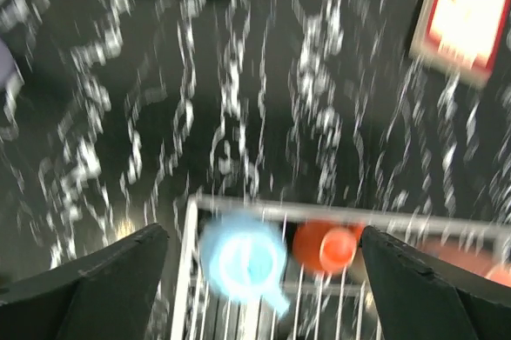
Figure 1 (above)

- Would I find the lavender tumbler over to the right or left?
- left
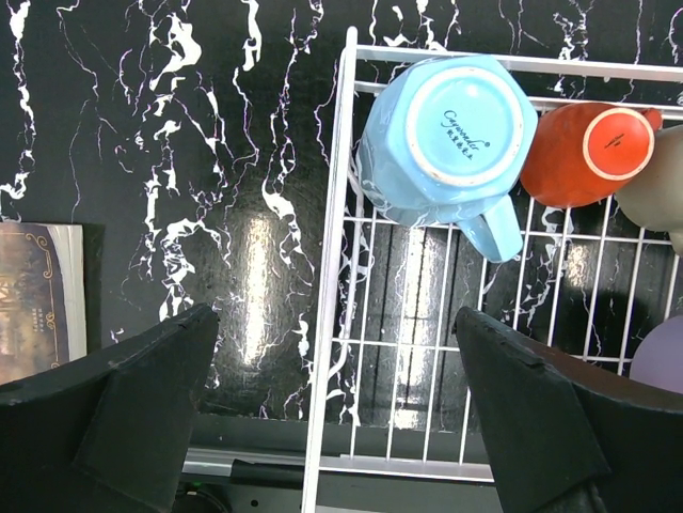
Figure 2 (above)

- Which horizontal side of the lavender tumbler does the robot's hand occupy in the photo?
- left
